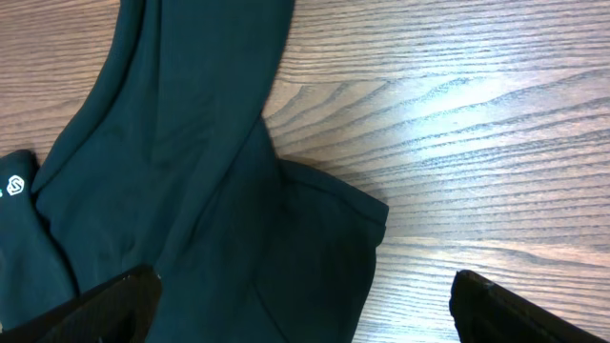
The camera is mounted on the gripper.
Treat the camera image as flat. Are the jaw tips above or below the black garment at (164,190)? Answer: In the camera image, the jaw tips are below the black garment at (164,190).
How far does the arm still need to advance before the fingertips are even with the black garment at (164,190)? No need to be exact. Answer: Roughly 15cm.
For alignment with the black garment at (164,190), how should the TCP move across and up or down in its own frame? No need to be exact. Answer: You'd move 11cm to the left and 5cm down.
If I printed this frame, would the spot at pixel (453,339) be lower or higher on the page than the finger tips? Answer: The spot at pixel (453,339) is lower in the frame.
